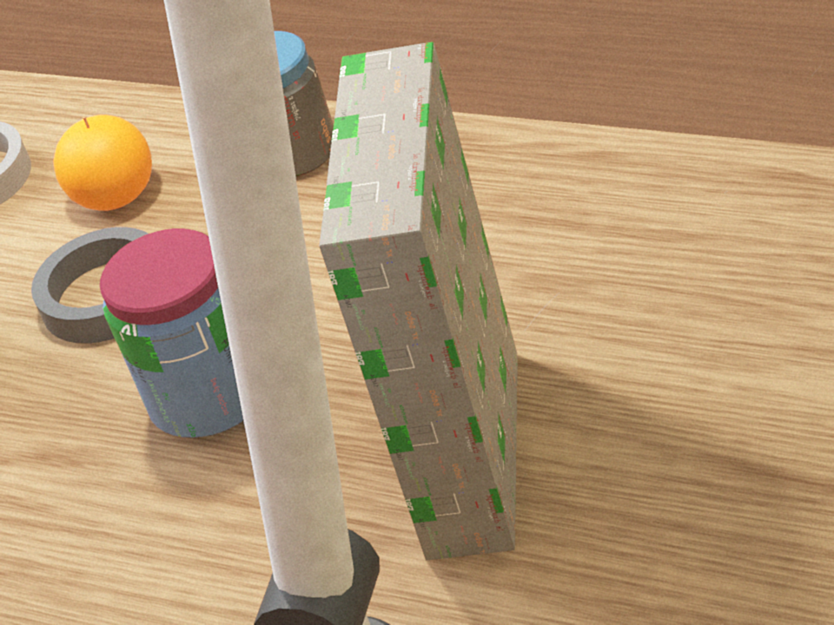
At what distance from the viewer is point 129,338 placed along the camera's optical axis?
4.451 ft

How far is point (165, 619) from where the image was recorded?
1.30 m

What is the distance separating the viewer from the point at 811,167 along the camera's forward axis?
4.850 feet

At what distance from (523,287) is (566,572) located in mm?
264

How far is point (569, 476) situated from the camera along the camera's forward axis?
1.31m

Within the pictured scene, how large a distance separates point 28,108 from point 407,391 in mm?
695

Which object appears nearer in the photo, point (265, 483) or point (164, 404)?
point (265, 483)

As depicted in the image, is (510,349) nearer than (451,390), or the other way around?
(451,390)

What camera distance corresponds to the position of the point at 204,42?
86.9 centimetres

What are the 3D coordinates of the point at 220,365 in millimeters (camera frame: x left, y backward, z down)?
(129, -1374, 35)

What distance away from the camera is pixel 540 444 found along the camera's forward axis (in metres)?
1.34

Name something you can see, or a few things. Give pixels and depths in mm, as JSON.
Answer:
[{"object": "box", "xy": [423, 299], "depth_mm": 1140}]

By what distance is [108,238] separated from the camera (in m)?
1.56

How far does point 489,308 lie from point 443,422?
127 mm

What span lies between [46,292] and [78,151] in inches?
4.75

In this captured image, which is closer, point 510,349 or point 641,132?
point 510,349

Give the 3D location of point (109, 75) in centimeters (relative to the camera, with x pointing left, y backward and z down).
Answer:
(42.8, -290.8, -33.0)

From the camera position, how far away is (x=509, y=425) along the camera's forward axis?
1323 mm
